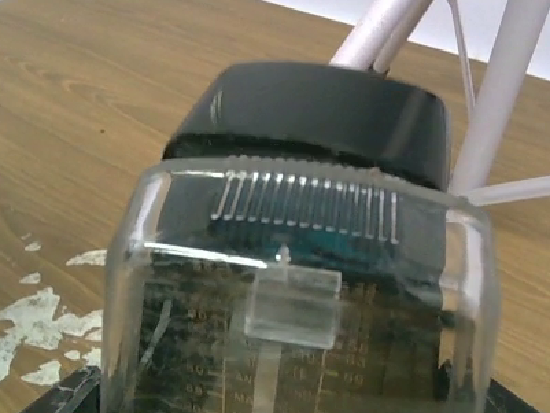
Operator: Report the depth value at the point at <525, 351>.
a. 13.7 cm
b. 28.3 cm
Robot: b. 28.3 cm
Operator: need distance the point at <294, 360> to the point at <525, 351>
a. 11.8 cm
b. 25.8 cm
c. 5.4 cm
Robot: b. 25.8 cm
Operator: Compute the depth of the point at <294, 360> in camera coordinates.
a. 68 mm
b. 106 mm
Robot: a. 68 mm
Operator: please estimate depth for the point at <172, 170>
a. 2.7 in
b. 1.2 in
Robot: a. 2.7 in
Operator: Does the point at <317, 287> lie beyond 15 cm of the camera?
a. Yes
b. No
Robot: b. No
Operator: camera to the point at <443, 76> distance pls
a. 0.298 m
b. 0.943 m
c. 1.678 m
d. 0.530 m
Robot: d. 0.530 m
